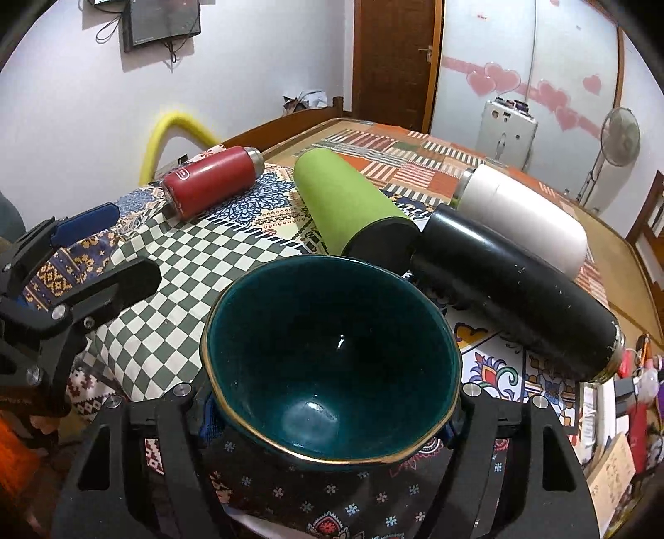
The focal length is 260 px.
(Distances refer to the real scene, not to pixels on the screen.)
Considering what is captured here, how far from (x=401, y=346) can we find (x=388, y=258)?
0.08 metres

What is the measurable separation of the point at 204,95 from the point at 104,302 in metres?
1.50

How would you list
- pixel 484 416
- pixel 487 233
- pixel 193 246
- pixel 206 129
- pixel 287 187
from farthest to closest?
pixel 206 129 → pixel 287 187 → pixel 193 246 → pixel 487 233 → pixel 484 416

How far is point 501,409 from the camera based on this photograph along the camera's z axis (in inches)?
2.51

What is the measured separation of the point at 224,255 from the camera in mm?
226

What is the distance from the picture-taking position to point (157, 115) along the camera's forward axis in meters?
0.86

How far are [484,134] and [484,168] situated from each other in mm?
1563

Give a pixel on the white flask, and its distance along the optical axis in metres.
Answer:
(523, 220), 0.158 metres

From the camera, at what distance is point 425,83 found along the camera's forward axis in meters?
1.82

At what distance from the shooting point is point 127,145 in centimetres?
79.5

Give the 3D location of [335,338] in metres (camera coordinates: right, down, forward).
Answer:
(0.005, 0.031, 0.123)

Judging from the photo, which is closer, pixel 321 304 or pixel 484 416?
pixel 484 416

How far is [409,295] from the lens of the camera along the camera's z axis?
10.0 cm

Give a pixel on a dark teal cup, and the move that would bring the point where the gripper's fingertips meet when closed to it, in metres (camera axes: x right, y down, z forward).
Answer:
(332, 357), offset (0.003, 0.004, -0.007)

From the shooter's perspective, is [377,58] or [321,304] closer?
[321,304]

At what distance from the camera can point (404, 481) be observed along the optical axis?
0.329 ft

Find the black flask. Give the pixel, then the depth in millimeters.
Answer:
(515, 293), 133 millimeters

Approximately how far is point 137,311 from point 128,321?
13mm

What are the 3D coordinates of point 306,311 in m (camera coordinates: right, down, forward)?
(-0.008, 0.017, 0.114)

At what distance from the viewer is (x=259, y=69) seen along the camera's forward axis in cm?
124.7
